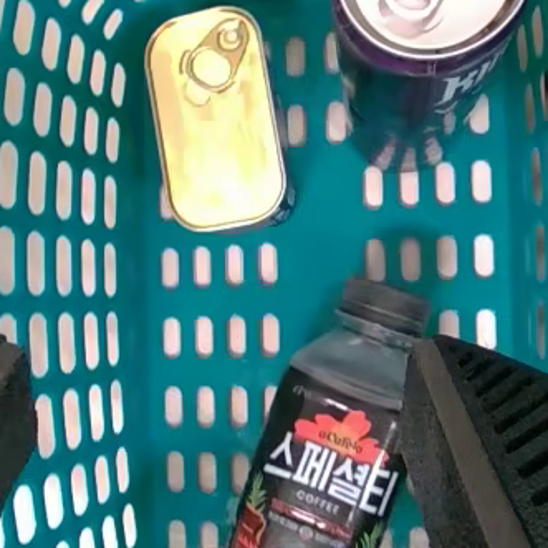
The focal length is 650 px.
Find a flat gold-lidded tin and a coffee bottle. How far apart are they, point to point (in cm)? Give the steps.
Flat gold-lidded tin: pixel (216, 116), depth ≈ 29.5 cm
Coffee bottle: pixel (312, 509), depth ≈ 26.6 cm
Difference in the image plane ≈ 17.5 cm
Depth difference = 29.5 - 26.6 = 2.9 cm
Straight-line distance = sqrt(difference in the image plane^2 + depth difference^2) = sqrt(17.5^2 + 2.9^2) = 17.7 cm
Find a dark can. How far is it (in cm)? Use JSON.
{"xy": [429, 9], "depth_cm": 18.1}
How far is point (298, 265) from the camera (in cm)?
33.9
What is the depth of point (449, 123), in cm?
24.3
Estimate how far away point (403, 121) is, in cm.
23.3
